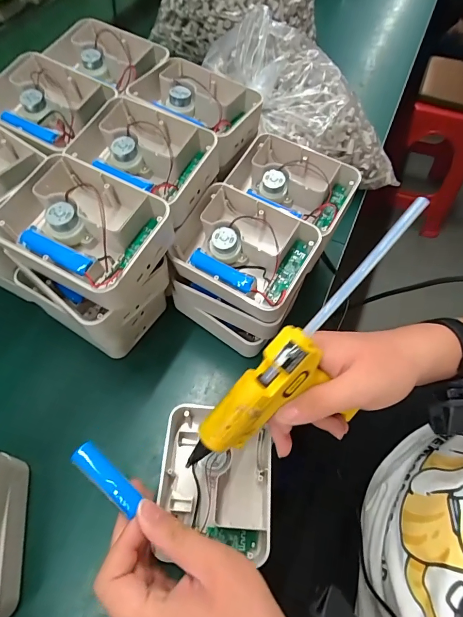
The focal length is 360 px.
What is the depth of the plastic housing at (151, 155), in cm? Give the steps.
Opposite edges: (96, 114), (206, 189)
Physical size ~ 13.3 cm
Apparent size = sqrt((206 - 96)**2 + (189 - 114)**2) = 133 px
Depth = focal length * physical size / apparent size = 360 * 13.3 / 133 = 36.0 cm
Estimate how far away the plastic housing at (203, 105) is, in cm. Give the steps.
Opposite edges: (150, 70), (243, 153)
Physical size ~ 14.1 cm
Apparent size = sqrt((243 - 150)**2 + (153 - 70)**2) = 125 px
Depth = focal length * physical size / apparent size = 360 * 14.1 / 125 = 40.6 cm
